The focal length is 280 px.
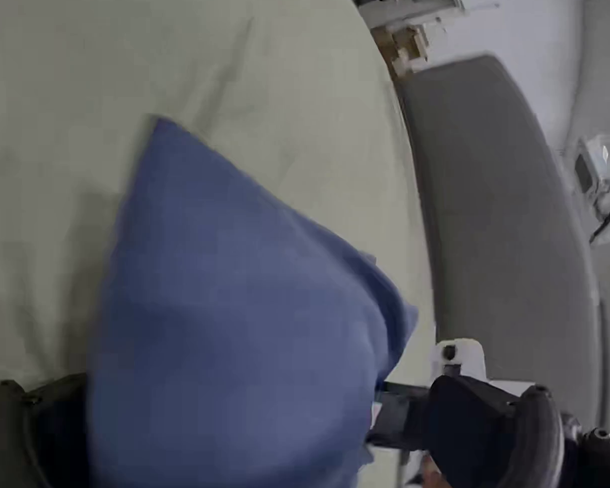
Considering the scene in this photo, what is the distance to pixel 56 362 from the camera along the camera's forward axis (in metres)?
0.060

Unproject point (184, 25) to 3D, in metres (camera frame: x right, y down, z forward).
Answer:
(-0.065, -0.126, 0.120)

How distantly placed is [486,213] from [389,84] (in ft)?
1.601

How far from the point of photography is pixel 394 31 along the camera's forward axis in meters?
4.737

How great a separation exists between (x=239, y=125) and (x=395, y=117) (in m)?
0.662

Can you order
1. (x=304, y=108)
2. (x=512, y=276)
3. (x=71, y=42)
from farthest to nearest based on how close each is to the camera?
(x=512, y=276)
(x=304, y=108)
(x=71, y=42)

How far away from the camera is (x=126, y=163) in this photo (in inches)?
3.63

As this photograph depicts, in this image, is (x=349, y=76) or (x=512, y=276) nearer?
(x=349, y=76)

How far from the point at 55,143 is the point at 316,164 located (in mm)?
193

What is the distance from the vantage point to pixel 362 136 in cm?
36.7

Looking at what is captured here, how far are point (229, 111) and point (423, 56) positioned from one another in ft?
21.522

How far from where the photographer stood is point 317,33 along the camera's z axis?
0.969 feet

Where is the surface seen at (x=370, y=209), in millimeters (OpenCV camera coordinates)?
(81, -42, 342)

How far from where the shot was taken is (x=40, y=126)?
0.060 metres

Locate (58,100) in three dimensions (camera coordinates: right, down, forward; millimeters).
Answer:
(-87, -52, 66)

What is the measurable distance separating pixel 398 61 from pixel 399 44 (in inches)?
27.33

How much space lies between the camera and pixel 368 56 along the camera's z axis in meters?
0.569

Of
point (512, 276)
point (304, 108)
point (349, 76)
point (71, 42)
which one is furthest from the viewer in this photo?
point (512, 276)

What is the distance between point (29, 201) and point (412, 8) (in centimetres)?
718.9

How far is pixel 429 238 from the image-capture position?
0.803 meters

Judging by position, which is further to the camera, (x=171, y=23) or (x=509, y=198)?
(x=509, y=198)

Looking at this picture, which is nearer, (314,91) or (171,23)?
(171,23)

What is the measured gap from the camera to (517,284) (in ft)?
2.044
